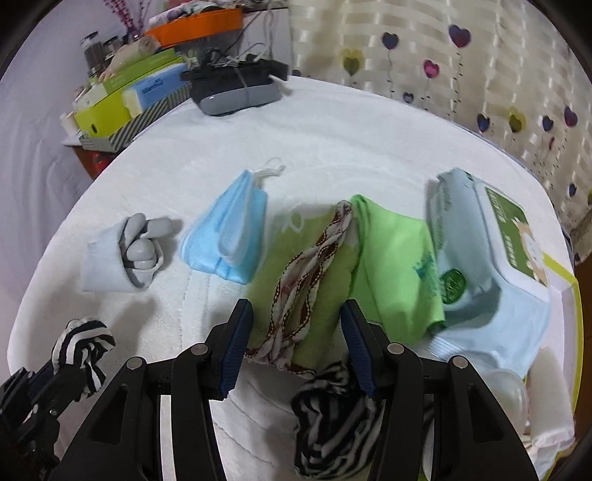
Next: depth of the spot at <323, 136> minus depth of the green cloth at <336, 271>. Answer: 0.123 meters
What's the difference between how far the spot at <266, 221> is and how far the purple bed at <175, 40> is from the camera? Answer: Purple bed not found
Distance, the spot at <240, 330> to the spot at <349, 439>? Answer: 0.078 meters
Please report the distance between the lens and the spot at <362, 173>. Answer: 0.211 meters
